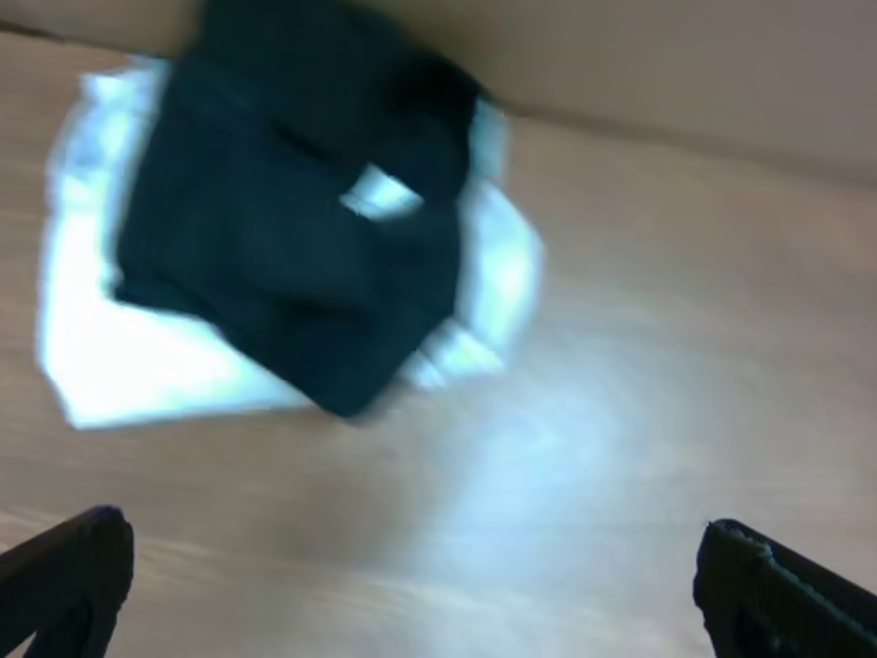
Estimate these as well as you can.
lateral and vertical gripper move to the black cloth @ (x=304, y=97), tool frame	left 6.3 centimeters, then up 4.4 centimeters
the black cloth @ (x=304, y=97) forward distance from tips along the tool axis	27.4 centimeters
